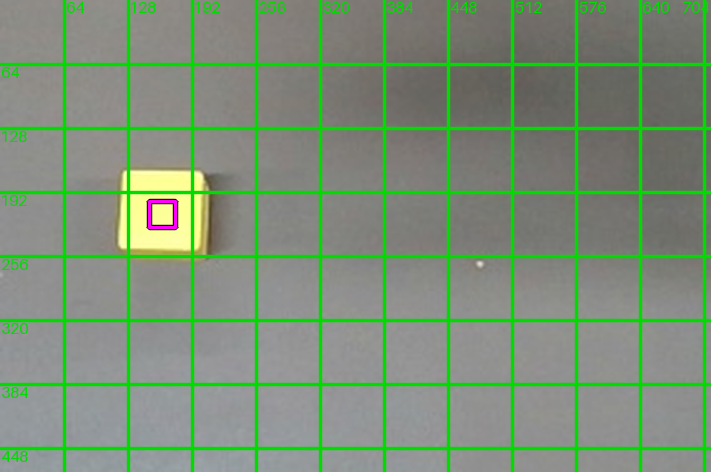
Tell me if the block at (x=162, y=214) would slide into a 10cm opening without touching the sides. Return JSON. {"value": true}
